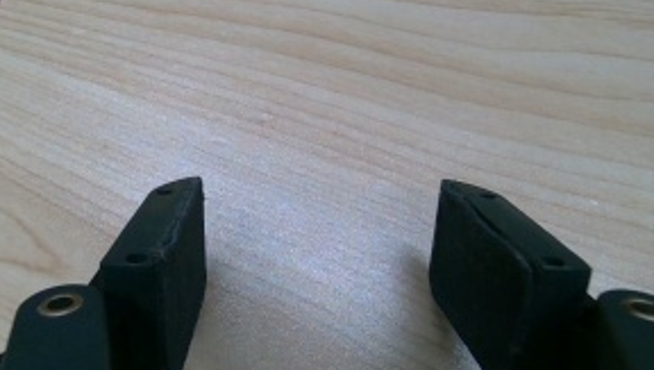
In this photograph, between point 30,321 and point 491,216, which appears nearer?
point 30,321

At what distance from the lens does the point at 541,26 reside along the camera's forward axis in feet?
0.516

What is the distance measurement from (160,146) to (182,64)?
0.029m

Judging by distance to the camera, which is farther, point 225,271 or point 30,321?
point 225,271

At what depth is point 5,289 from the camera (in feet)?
0.326

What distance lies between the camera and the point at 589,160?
13.2 centimetres

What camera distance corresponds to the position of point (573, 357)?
7.1cm

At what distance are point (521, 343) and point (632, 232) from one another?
6.8 cm

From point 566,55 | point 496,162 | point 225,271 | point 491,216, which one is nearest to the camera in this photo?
point 491,216

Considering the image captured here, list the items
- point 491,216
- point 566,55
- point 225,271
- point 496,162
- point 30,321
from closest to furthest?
point 30,321 → point 491,216 → point 225,271 → point 496,162 → point 566,55

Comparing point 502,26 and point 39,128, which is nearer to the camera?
point 39,128

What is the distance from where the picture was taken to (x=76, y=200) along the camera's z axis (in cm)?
11.2

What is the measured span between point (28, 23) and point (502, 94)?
14.0 cm

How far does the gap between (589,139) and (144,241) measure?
116mm

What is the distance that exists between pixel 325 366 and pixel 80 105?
9.2 centimetres

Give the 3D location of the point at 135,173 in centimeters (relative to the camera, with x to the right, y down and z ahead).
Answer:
(-4.7, -0.3, 11.8)

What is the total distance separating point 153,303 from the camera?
0.065 metres

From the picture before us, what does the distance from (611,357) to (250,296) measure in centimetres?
6.6

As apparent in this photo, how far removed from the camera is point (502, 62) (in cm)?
14.7

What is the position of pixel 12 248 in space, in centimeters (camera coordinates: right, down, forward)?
(-7.1, 1.4, 10.4)

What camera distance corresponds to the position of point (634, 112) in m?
0.141

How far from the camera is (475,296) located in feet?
0.262

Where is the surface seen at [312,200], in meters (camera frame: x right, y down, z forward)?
(-0.004, 0.004, 0.118)
